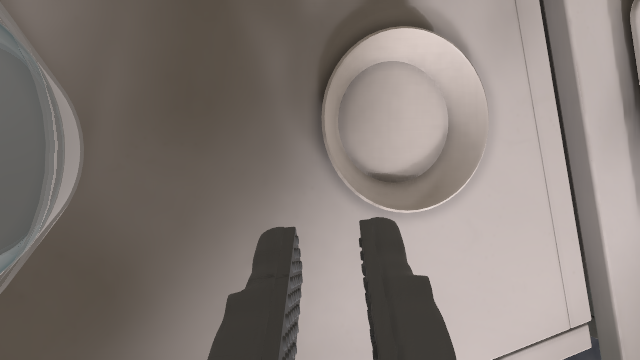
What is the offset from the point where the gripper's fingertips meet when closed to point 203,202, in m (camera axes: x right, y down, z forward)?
(-0.064, -0.009, 0.118)

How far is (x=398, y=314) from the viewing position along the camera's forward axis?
4.43 inches

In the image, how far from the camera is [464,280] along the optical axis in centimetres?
33.7

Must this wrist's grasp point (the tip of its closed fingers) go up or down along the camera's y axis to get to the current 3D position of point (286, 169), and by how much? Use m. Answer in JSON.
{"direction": "up", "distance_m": 0.026}

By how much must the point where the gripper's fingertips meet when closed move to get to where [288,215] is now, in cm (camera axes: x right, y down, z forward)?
(-2.0, -0.1, 13.3)

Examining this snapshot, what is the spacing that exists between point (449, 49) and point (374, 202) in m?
0.095

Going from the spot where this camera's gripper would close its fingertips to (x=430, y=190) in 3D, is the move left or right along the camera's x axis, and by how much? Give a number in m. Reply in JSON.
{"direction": "right", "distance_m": 0.059}

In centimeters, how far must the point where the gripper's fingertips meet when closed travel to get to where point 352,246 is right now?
14.7

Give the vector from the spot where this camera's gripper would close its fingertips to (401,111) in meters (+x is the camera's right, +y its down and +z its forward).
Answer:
(0.043, -0.060, 0.146)

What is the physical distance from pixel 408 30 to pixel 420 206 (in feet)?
0.311

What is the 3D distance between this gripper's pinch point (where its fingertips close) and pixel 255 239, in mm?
134

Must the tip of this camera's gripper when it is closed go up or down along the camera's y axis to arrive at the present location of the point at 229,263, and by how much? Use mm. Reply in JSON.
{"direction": "down", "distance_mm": 24}

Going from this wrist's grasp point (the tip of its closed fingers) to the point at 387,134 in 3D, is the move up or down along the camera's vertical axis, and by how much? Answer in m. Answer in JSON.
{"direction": "up", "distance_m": 0.046}

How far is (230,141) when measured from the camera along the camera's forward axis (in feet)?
0.947

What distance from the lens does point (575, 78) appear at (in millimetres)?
358

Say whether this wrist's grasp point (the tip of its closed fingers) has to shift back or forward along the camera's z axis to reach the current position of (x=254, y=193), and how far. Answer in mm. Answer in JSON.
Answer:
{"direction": "forward", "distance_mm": 127}

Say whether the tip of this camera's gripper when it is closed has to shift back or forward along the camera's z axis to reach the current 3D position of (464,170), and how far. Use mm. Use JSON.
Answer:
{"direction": "forward", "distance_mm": 144}

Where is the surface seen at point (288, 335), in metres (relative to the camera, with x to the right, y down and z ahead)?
(-0.007, 0.033, 0.118)

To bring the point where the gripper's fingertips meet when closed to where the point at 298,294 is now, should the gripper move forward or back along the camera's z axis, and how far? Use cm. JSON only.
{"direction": "back", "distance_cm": 2.0}

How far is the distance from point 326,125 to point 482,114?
0.094 meters
